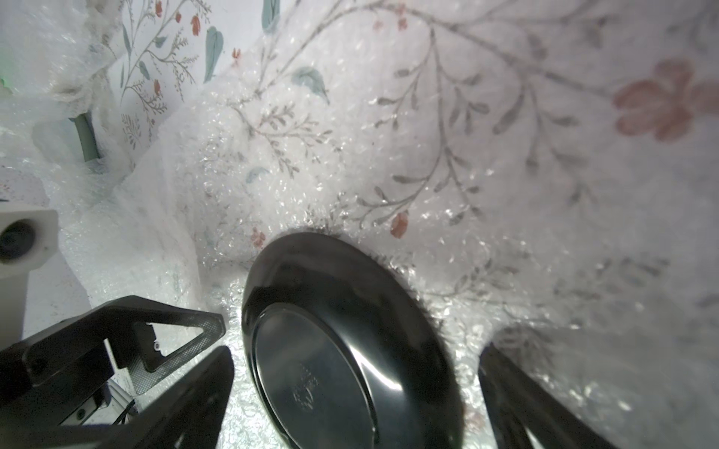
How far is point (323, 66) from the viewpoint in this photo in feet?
0.39

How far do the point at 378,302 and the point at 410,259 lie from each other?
0.02m

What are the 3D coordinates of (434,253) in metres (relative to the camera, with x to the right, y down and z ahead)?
(0.032, 0.013, 0.103)

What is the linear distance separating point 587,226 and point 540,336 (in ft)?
0.12

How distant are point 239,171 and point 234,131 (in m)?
0.02

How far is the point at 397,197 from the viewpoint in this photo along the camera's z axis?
0.353ft

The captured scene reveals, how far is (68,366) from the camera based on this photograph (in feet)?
0.52

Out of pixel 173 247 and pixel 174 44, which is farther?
pixel 173 247

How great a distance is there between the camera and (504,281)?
0.295ft

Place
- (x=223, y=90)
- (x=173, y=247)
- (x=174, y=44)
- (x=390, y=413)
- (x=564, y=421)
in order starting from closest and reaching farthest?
1. (x=564, y=421)
2. (x=390, y=413)
3. (x=223, y=90)
4. (x=174, y=44)
5. (x=173, y=247)

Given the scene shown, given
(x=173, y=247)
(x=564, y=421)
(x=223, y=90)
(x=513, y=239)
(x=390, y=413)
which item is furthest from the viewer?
(x=173, y=247)

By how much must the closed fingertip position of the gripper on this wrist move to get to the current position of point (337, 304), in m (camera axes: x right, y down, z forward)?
(-0.009, -0.015, 0.018)

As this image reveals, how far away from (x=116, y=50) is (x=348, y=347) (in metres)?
0.33

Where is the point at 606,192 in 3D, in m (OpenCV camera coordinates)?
(0.071, -0.007, 0.072)

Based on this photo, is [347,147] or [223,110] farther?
[223,110]

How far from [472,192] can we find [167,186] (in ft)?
0.86

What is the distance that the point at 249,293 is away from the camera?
150 millimetres

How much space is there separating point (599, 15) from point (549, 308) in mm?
80

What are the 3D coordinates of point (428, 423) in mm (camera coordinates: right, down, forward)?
(31, 80, 105)

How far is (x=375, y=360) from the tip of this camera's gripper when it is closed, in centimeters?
1.4

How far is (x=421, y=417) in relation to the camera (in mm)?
105

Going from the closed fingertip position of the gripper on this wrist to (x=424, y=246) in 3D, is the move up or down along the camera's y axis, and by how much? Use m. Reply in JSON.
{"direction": "up", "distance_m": 0.040}

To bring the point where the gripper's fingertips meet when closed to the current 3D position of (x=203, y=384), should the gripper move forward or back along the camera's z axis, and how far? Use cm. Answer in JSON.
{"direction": "back", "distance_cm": 1.7}

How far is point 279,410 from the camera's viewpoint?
0.15 metres

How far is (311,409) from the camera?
0.13 m

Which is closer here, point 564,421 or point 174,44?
point 564,421

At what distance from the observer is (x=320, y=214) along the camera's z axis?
0.13 m
